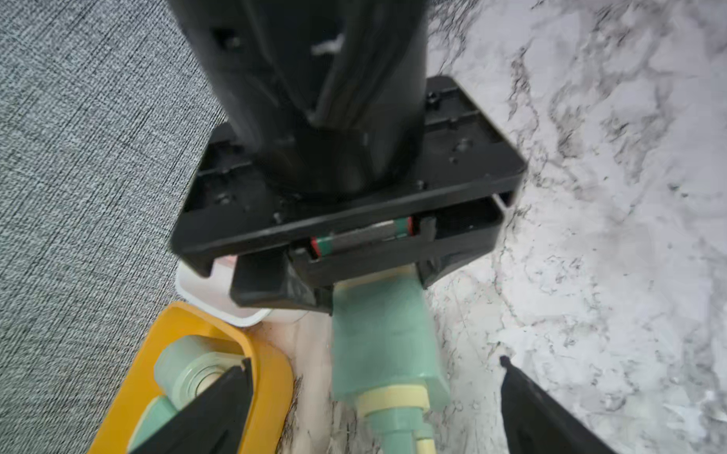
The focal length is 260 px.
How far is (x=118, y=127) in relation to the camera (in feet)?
1.481

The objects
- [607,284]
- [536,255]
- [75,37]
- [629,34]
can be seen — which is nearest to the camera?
[607,284]

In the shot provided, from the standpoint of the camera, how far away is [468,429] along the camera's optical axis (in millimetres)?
184

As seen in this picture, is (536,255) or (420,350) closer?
(420,350)

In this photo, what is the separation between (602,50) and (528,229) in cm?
18.5

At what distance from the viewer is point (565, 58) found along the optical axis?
0.264m

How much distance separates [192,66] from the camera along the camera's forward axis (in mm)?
542

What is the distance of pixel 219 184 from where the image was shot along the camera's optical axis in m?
0.087

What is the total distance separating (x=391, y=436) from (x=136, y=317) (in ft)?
1.761

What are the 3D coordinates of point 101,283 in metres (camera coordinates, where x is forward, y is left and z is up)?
(0.431, 0.424, -0.085)

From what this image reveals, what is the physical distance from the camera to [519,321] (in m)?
0.195

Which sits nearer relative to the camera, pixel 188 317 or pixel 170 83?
pixel 188 317

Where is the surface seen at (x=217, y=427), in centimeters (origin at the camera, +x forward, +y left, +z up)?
(7.8, 4.3, -5.6)

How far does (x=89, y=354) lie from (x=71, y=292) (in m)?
0.095

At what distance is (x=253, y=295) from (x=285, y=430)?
0.241 metres

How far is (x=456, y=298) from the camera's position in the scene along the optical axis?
22.4cm

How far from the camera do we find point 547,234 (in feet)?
0.684

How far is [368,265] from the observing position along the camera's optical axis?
0.090m

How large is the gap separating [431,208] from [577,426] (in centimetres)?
6.4

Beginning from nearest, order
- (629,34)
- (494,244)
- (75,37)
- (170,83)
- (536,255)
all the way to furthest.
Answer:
(494,244) < (536,255) < (629,34) < (75,37) < (170,83)

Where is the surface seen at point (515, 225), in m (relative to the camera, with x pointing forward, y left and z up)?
(0.224, -0.131, 0.001)

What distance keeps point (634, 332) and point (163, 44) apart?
75.0cm

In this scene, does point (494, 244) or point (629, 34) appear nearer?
point (494, 244)
